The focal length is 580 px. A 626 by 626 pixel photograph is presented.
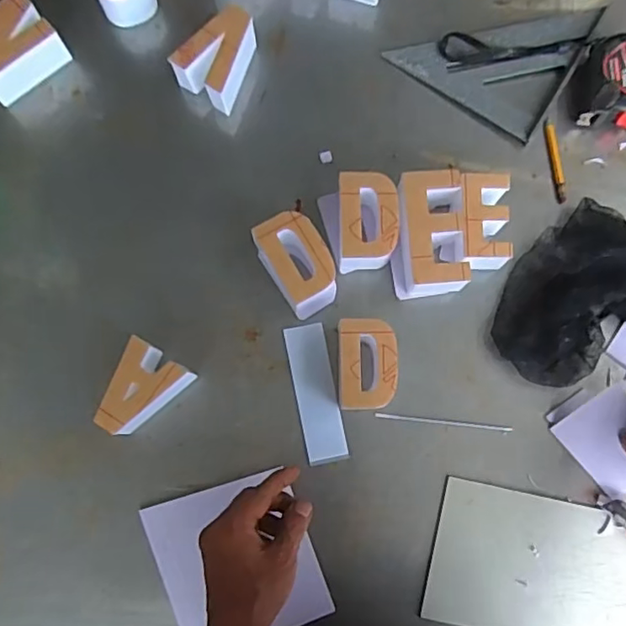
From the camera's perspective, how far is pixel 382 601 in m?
0.523

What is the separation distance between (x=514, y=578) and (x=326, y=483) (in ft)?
0.682

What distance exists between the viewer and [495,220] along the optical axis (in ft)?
1.868

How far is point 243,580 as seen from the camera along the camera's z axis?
1.368ft

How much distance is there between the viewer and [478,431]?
0.552 metres

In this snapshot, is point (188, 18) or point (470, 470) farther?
point (188, 18)

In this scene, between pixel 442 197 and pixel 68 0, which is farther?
pixel 68 0

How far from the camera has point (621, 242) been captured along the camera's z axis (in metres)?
0.550

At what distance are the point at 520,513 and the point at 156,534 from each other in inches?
13.85

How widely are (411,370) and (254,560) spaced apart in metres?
0.247

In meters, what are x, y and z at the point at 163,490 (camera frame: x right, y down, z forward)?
(-0.141, 0.171, 0.548)

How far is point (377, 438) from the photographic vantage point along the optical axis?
55.1 cm

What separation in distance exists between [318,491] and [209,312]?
0.206 metres

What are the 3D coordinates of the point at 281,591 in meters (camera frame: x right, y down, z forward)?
(-0.023, 0.212, 0.420)

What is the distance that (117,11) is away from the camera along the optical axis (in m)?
0.626

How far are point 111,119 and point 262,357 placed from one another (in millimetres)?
288

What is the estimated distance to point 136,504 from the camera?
1.815 feet

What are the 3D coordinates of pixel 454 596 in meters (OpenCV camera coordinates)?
(0.138, 0.275, 0.522)

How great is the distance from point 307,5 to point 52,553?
62.7cm

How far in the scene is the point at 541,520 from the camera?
1.752ft
